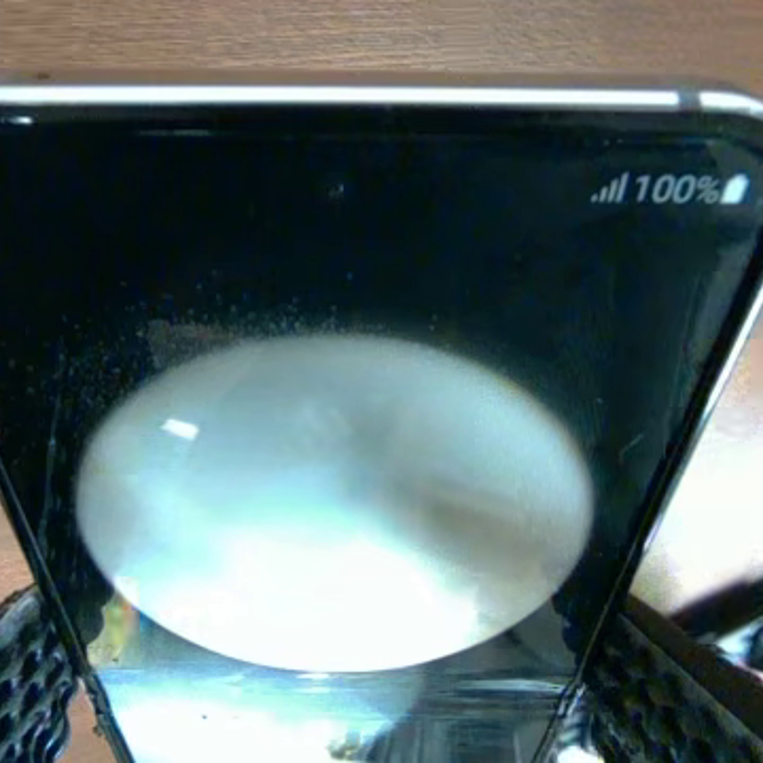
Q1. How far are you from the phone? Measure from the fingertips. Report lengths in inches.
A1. 1.7 inches

